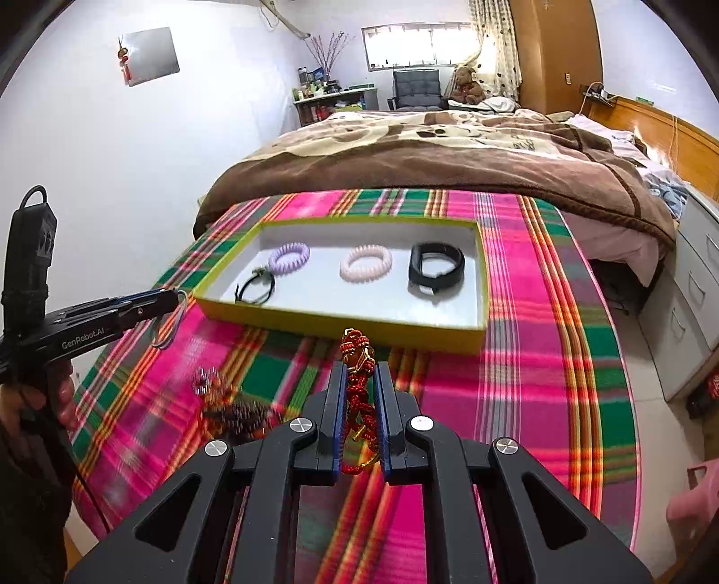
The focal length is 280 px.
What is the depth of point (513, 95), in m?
1.783
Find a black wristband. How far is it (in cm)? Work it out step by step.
Pixel: (438, 282)
Opposite edges: (409, 263), (463, 271)
Span in pixels = sqrt((463 - 409)^2 + (271 - 263)^2) = 55 px
True span ≈ 5.1 cm
Depth = focal length * true span / span in pixels = 280 * 5.1 / 55 = 26.0 cm
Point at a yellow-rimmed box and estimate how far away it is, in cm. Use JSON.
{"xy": [313, 303], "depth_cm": 26.4}
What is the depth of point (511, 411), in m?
0.158
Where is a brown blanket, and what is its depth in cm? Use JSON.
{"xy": [520, 152], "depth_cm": 72.0}
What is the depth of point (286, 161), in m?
0.836
